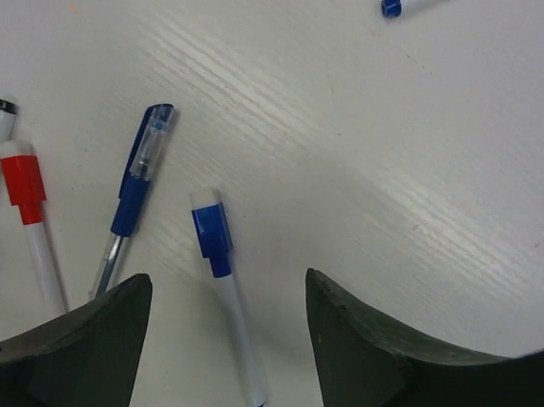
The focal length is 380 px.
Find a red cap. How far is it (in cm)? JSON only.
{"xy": [21, 169], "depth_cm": 18.2}
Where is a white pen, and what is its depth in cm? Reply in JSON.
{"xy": [207, 213], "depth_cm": 17.1}
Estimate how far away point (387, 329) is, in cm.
8.7
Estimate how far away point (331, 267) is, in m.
0.176
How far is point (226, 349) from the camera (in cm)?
19.0
